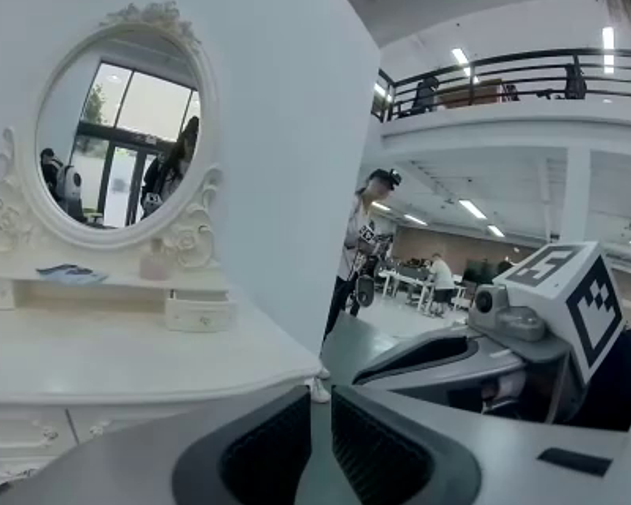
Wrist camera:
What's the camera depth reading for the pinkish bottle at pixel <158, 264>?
544 millimetres.
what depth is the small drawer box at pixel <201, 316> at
509 millimetres.
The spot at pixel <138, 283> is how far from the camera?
496 millimetres.
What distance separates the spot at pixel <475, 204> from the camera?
4080 millimetres.
